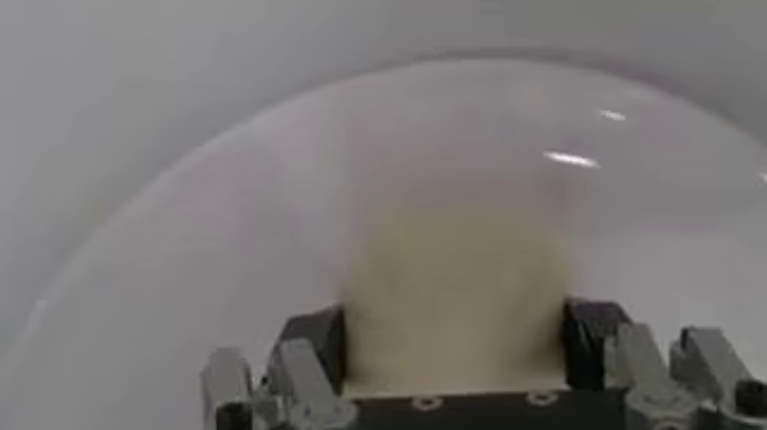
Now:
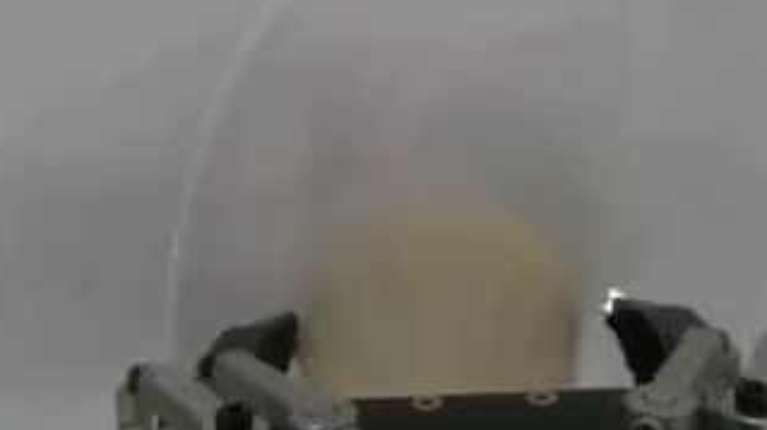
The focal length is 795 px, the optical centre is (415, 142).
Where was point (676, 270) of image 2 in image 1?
out of view
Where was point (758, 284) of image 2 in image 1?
out of view
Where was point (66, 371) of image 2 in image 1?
out of view
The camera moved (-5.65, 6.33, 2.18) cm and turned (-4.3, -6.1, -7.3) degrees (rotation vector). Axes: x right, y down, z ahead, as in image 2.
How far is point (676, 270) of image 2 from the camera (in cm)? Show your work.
In image 1: out of view, so can't triangulate
Depth by eye ≈ 23.0 cm
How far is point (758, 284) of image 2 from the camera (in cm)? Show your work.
In image 1: out of view, so can't triangulate
Depth by eye ≈ 23.1 cm
